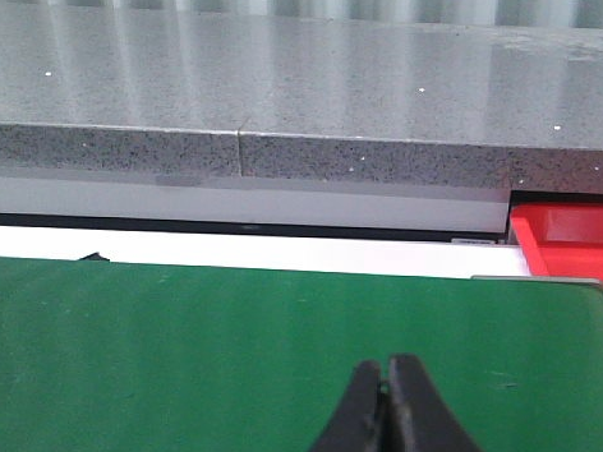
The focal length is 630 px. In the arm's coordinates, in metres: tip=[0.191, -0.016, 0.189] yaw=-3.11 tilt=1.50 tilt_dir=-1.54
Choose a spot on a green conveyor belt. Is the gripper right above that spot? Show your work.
Green conveyor belt: at (167, 370)
Where the gripper would land: below the image
Error right in the image ~ -0.096 m
Error up in the image ~ 0.139 m
Image right, in the arm's axes = (cos(yaw), sin(yaw)) = (cos(-3.11), sin(-3.11)) = (-1.000, -0.032)
Image up, in the arm's axes = (-sin(yaw), cos(yaw)) = (0.032, -1.000)
Move = error right * image right + error up * image up = -0.096 * (-1.000, -0.032) + 0.139 * (0.032, -1.000) = (0.100, -0.136) m
Goal = tip + move = (0.191, -0.016) + (0.100, -0.136) = (0.291, -0.152) m
Distance to move = sqrt(0.100**2 + (-0.136)**2) = 0.169 m
Lined up (within 0.02 m)? 0.169 >= 0.02, so no
